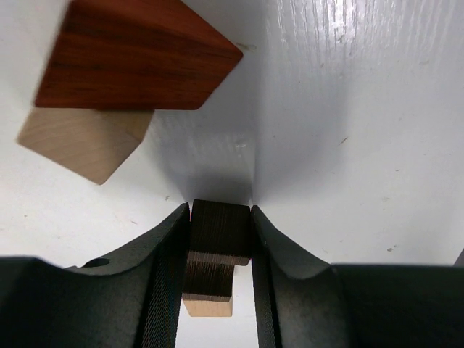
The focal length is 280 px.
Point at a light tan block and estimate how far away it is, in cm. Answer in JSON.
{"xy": [90, 141], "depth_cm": 8.8}
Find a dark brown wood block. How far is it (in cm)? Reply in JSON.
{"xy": [129, 54], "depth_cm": 6.9}
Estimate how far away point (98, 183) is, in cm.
10.3
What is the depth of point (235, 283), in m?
0.228
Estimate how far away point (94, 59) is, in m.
0.064
